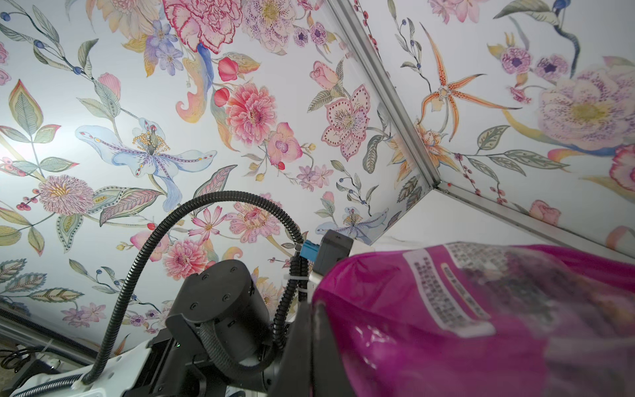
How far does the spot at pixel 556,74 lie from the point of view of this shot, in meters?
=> 0.276m.
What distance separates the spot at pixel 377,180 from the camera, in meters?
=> 0.669m.
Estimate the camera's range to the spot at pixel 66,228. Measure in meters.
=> 0.514m.
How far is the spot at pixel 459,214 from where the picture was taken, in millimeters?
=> 547mm.
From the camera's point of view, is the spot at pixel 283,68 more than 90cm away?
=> No.
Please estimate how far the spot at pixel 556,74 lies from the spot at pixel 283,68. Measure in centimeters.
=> 45.6cm.
